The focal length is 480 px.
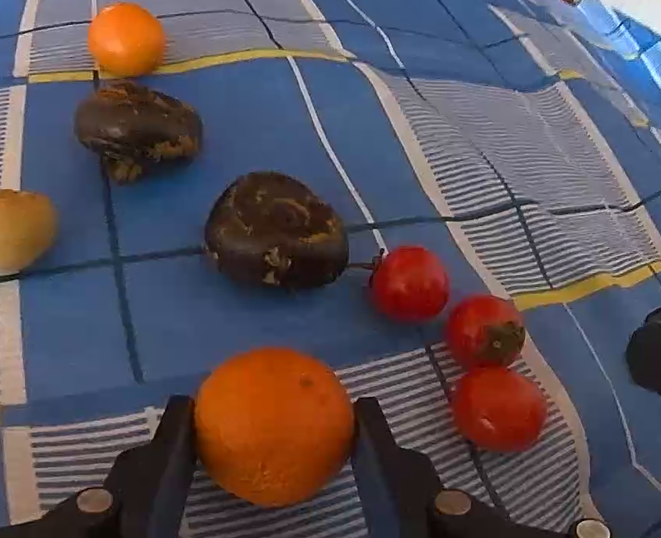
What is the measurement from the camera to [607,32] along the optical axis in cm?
51.4

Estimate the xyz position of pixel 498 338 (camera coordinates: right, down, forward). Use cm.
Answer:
(5.3, 2.2, 14.5)

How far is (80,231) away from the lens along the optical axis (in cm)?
14.5

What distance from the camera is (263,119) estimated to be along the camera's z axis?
0.658 ft

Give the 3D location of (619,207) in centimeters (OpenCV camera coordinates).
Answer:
(18.4, -3.9, 26.2)

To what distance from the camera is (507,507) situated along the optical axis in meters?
0.132

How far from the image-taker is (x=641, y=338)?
11.4cm

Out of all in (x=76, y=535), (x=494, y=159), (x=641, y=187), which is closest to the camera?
(x=76, y=535)

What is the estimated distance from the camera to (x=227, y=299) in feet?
0.487

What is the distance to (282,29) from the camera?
0.815ft

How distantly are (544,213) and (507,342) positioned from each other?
10.1 cm

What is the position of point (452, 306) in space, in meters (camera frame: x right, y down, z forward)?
(0.046, 0.014, 0.175)

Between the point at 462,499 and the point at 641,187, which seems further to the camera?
the point at 641,187

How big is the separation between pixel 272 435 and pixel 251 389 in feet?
0.036

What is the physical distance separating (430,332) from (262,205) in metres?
0.073

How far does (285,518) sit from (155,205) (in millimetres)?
112

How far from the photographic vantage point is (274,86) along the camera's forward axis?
214mm

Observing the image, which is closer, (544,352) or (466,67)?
(544,352)

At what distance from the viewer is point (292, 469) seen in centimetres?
9.8

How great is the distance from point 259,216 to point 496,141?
0.169m

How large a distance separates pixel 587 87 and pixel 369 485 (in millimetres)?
332

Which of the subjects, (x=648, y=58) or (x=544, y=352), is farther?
(x=648, y=58)

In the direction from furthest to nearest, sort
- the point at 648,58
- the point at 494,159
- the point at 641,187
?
the point at 648,58, the point at 641,187, the point at 494,159
